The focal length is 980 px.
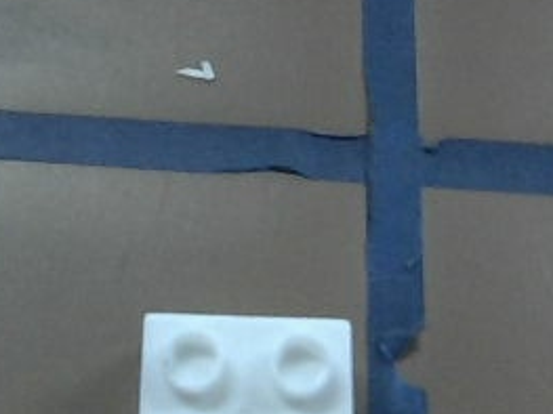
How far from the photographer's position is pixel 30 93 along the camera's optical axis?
183 millimetres

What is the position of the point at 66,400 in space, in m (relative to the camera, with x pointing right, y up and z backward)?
(-0.035, -0.033, -0.163)

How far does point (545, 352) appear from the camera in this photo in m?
0.174

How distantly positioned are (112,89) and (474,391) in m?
0.085

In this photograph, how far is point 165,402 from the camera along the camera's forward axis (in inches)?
5.67

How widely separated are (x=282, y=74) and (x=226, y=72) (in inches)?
0.43

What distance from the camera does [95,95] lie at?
184 mm

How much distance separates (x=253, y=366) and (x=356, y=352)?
2.9cm

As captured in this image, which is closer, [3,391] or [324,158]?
[3,391]

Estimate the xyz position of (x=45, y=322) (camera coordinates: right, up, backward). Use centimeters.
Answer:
(-4.0, -2.0, -16.7)

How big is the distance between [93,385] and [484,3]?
10.6cm

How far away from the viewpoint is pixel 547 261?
180mm

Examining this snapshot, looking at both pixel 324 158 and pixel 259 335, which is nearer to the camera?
pixel 259 335

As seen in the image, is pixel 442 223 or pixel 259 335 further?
pixel 442 223

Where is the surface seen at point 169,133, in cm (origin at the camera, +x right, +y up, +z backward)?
(-2.0, 1.4, -18.2)

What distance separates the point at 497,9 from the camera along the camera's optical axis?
0.198m

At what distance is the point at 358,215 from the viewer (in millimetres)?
180

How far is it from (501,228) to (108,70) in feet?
0.256

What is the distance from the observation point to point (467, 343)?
0.568 ft

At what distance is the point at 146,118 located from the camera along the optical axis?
0.183 meters

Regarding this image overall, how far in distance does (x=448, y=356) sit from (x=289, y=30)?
0.225 ft
